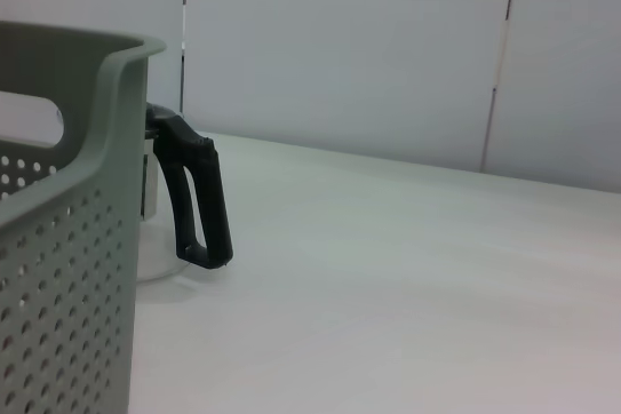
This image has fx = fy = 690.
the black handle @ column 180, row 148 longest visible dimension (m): 0.111
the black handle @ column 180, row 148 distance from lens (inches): 18.6
